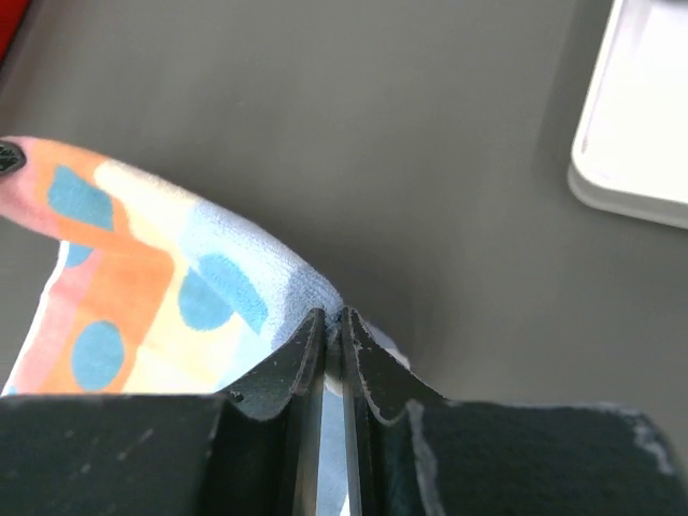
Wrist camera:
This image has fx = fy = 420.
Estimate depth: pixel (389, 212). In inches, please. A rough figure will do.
approx. 9 inches

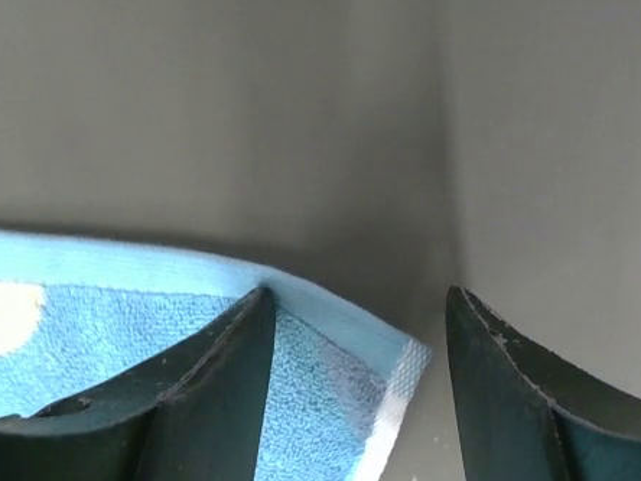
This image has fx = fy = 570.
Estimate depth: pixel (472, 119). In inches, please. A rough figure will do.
approx. 5 inches

